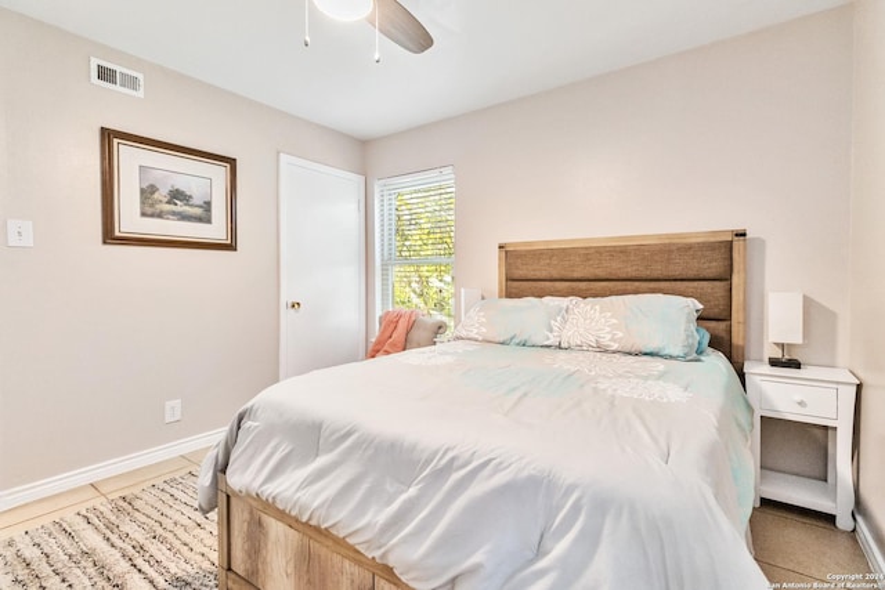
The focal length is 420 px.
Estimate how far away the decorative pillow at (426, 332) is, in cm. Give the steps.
Edges: (409, 331), (446, 331)
Actual span ≈ 28.0 cm
Span in pixels = 446 - 409 = 37 px
Depth = focal length × actual span / span in pixels = 420 × 28.0 / 37 = 317.8 cm
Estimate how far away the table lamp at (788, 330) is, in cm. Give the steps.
Edges: (785, 292), (785, 368)
Actual span ≈ 37.8 cm
Span in pixels = 368 - 292 = 76 px
Depth = focal length × actual span / span in pixels = 420 × 37.8 / 76 = 208.9 cm
